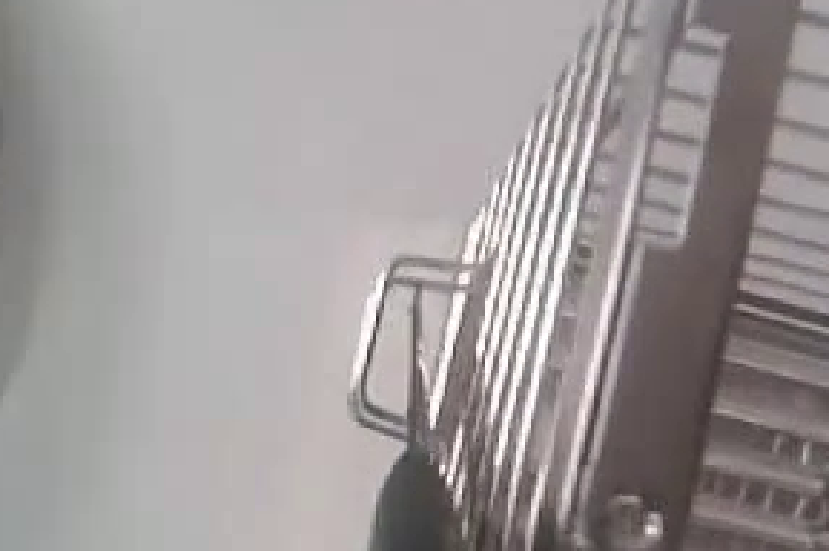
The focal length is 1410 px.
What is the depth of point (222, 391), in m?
0.368
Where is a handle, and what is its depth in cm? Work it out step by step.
Position in the image: (411, 274)
Endpoints: (367, 426), (432, 260)
Size in pixels = √((432 − 367)² + (426 − 260)²) = 178 px
Physical size ≈ 4.9 cm
Distance = focal length × physical size ÷ size in pixels = 1410 × 4.9 ÷ 178 = 38.8 cm
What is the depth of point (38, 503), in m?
0.354
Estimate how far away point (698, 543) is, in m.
0.374
